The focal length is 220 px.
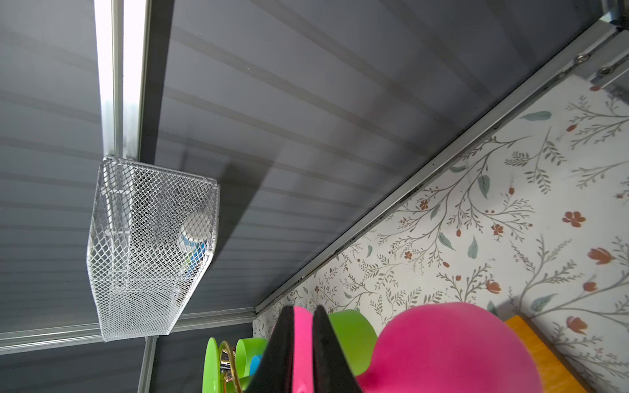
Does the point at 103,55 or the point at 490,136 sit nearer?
the point at 103,55

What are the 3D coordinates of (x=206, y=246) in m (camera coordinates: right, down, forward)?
(-0.106, 0.056, 0.242)

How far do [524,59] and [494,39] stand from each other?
0.246 feet

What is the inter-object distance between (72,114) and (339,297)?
1.826 ft

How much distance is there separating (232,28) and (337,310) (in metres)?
0.560

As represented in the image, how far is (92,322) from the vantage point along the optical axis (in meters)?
0.710

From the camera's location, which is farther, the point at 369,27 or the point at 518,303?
the point at 518,303

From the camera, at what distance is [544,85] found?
0.294 meters

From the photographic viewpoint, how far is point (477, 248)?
32.5 centimetres

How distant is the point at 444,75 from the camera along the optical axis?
0.287 m

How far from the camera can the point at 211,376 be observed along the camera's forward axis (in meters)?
0.184

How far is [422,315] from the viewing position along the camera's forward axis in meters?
0.158

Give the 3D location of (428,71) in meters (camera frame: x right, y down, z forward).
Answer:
(0.159, -0.142, 0.278)

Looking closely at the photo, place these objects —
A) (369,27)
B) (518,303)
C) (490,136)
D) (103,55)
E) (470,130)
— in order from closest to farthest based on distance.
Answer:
(103,55)
(369,27)
(518,303)
(490,136)
(470,130)

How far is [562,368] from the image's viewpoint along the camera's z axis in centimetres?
23.1

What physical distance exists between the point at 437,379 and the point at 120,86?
305 mm

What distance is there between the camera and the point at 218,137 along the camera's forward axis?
11.24 inches
